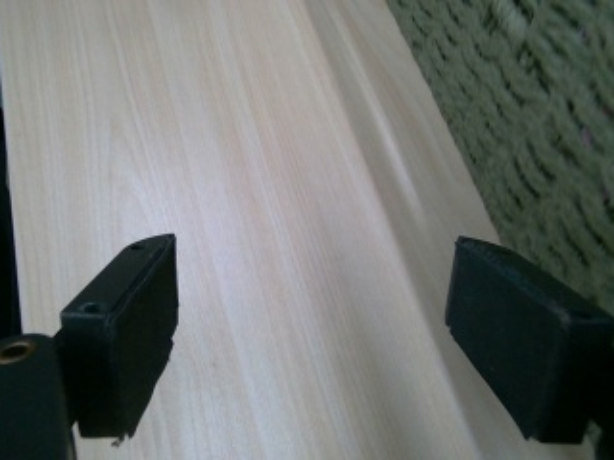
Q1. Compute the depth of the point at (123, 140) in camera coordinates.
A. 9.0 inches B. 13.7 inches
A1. A

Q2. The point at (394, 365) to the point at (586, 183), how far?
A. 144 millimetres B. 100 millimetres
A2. B

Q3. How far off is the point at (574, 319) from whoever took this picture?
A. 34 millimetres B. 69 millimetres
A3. B

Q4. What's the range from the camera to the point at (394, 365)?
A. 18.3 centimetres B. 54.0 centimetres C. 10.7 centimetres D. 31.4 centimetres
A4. A

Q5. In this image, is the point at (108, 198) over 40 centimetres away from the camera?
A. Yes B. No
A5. B

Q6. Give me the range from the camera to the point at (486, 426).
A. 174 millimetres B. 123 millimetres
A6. A

